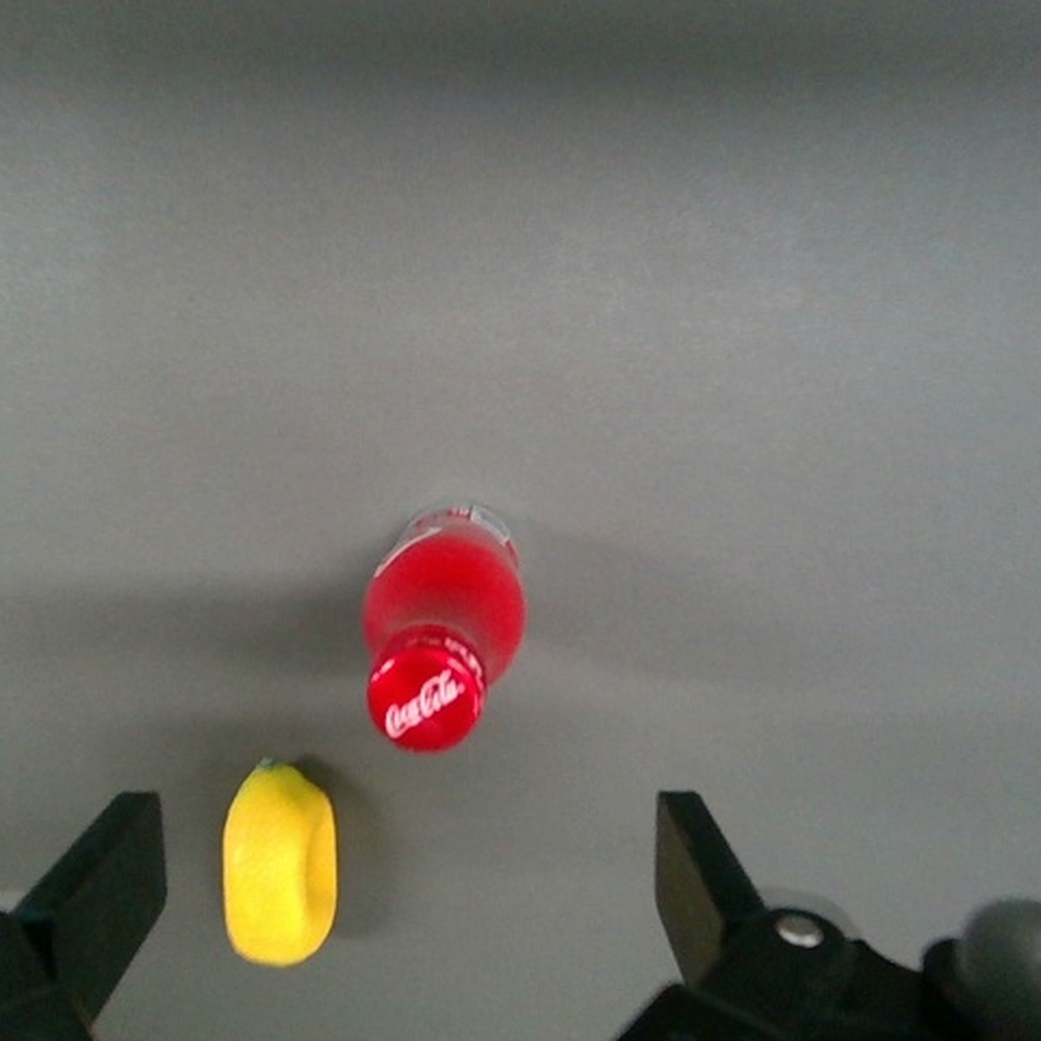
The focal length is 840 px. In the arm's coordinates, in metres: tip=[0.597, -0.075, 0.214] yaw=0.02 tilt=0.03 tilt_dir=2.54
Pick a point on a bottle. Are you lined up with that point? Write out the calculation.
Bottle: pixel (445, 597)
Where the gripper would land: (414, 735)
Error right in the image ≈ 0.006 m
Error up in the image ≈ 0.025 m
Image right, in the arm's axes = (cos(yaw), sin(yaw)) = (cos(0.02), sin(0.02)) = (1.000, 0.020)
Image up, in the arm's axes = (-sin(yaw), cos(yaw)) = (-0.020, 1.000)
Move = error right × image right + error up × image up = 0.006 × (1.000, 0.020) + 0.025 × (-0.020, 1.000) = (0.005, 0.025) m
Goal = tip + move = (0.597, -0.075) + (0.005, 0.025) = (0.602, -0.050) m
Length of the move = √(0.005² + 0.025²) = 0.025 m
Lined up (within 0.02 m)? 0.025 ≥ 0.02, so no
